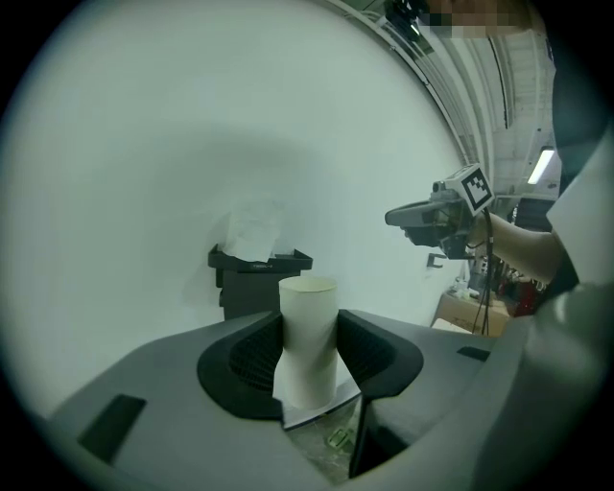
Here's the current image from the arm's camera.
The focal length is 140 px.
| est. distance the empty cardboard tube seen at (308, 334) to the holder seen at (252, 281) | 6.7 inches |
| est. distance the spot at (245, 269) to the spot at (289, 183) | 8.8 inches |
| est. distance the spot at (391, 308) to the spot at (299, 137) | 33.0 inches |
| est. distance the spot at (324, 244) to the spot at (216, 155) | 13.3 inches |
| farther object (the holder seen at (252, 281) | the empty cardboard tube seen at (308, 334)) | the holder |
